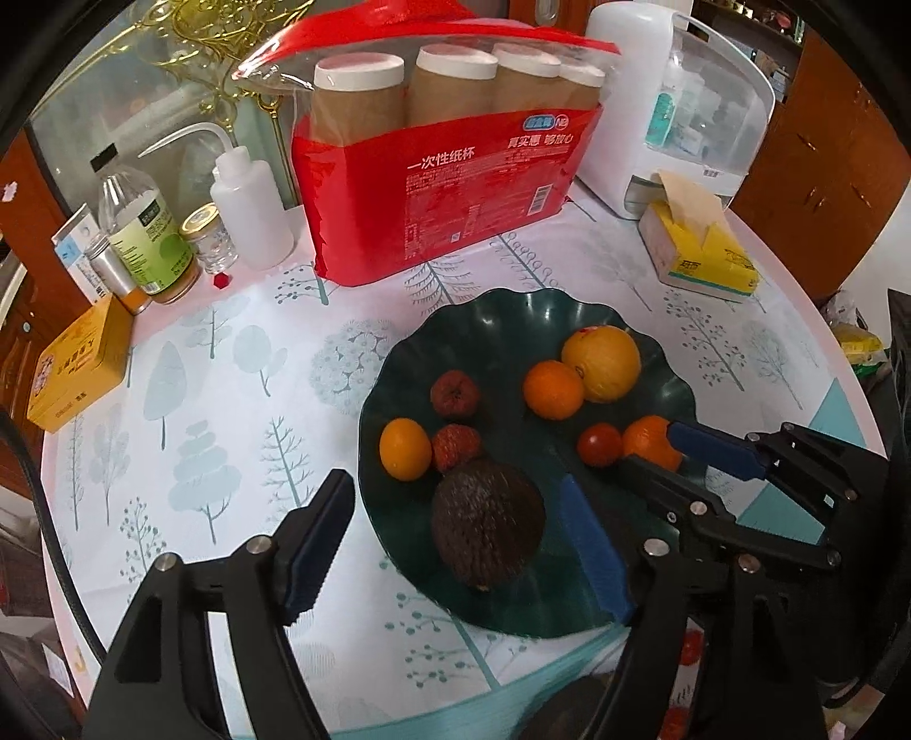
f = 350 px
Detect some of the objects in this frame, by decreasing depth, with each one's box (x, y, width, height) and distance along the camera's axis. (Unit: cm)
yellow tissue pack: [639, 172, 121, 130]; 27.7 cm
dark green scalloped plate: [359, 289, 337, 349]; 25.5 cm
white plastic squeeze bottle: [138, 122, 156, 148]; 23.0 cm
orange fruit: [561, 326, 80, 76]; 21.1 cm
orange fruit: [523, 360, 61, 61]; 20.8 cm
red cherry tomato: [576, 422, 47, 45]; 20.3 cm
dark red lychee: [432, 424, 50, 50]; 19.6 cm
orange fruit: [379, 418, 53, 64]; 19.2 cm
dark brown avocado: [432, 459, 113, 131]; 15.1 cm

